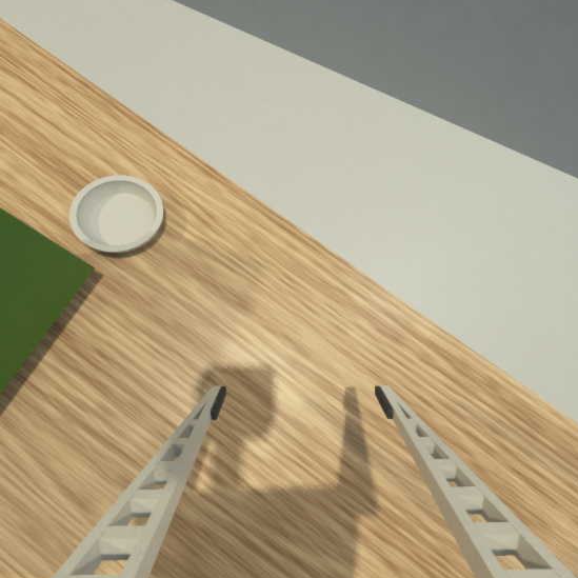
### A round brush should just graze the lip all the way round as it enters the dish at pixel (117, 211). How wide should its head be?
approx. 4.3 cm

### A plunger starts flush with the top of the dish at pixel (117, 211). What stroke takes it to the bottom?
approx. 0.8 cm

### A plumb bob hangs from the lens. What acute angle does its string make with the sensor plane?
approx. 71 deg

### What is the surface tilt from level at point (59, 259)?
approx. 65 deg

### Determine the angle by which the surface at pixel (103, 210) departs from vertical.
approx. 90 deg

